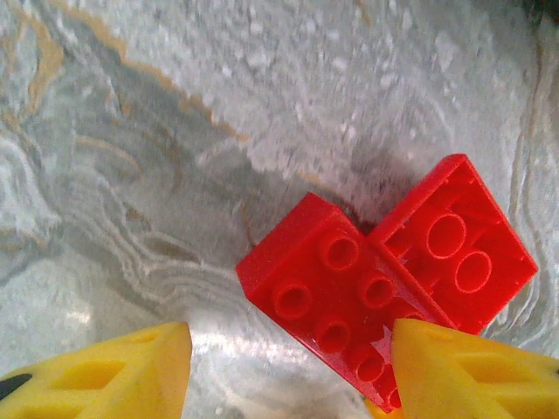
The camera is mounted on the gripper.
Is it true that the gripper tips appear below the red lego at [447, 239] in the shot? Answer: yes
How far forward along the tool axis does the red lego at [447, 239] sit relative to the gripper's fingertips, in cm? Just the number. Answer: 1.4
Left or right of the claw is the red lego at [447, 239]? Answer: right
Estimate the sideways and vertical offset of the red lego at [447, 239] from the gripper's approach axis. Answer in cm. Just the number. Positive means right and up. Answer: (4.4, 2.3)
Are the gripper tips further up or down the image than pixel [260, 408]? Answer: up
